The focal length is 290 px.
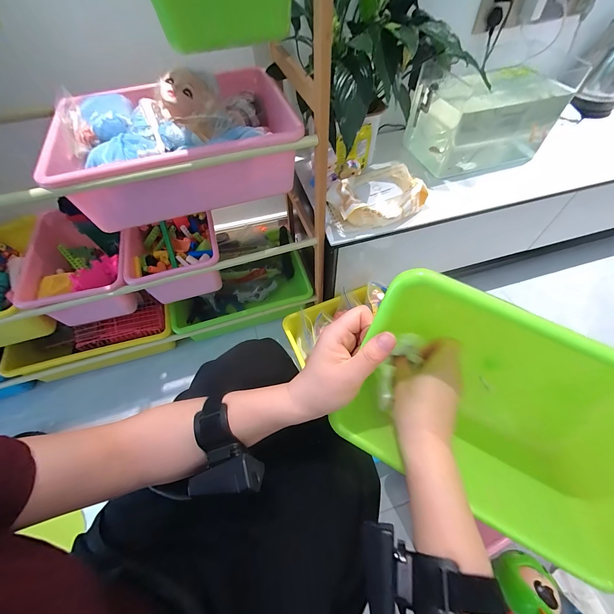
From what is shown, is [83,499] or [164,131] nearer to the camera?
[83,499]

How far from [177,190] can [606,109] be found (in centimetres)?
123.4

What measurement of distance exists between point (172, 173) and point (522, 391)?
1.799 feet

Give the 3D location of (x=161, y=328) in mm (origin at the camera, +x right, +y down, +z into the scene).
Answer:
(-368, 53, 723)

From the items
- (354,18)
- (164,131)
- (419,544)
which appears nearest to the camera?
(419,544)

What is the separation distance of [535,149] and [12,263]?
1291mm

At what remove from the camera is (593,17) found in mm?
749

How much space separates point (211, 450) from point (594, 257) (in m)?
1.316

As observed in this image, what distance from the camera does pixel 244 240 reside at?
2.841 ft

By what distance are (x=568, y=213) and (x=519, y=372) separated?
0.749 metres

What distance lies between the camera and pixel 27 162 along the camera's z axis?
662mm

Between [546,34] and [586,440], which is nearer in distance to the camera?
[586,440]

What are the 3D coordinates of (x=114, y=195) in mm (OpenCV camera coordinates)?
(-286, -164, 423)

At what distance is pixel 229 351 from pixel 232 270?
1.728 feet

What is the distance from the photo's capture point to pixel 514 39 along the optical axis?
0.736 meters

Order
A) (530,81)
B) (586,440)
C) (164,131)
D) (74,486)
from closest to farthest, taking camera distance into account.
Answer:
(74,486)
(586,440)
(164,131)
(530,81)

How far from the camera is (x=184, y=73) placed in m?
0.499

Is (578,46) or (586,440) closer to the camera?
(586,440)

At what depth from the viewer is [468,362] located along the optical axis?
0.351 metres

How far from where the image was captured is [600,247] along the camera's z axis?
0.973 meters

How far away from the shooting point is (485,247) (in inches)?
33.65

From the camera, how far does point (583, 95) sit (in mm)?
830

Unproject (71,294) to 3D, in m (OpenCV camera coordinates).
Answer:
(-0.448, -0.024, 0.543)
